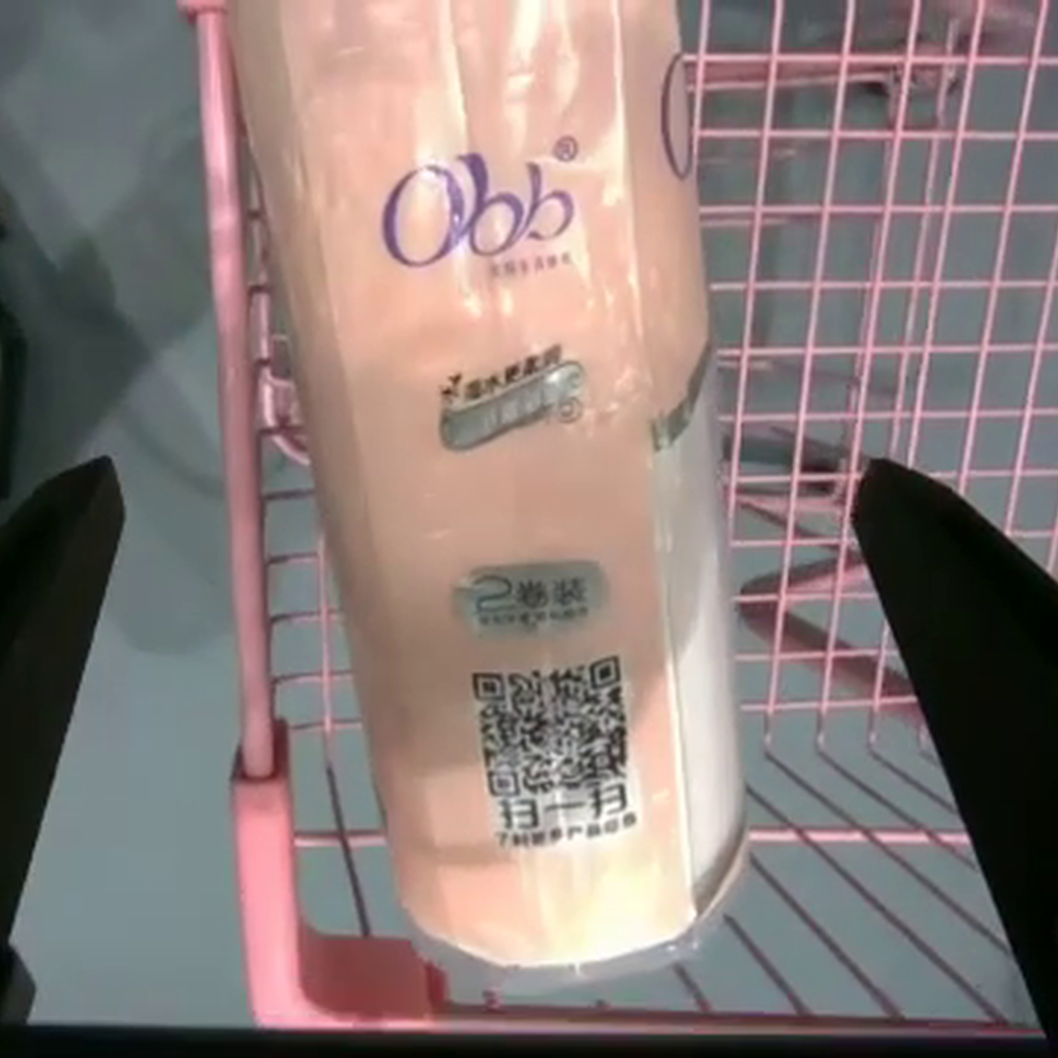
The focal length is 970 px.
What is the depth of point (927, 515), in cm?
11.5
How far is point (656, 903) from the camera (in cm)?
18.5
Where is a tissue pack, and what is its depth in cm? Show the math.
Pixel: (506, 442)
Edge pixels: (319, 495), (713, 448)
Size in pixels = √((713 − 319)² + (495 − 448)²) = 397 px
True size ≈ 7.0 cm
Depth = focal length × true size / size in pixels = 970 × 7.0 / 397 = 17.1 cm
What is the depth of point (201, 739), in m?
0.976
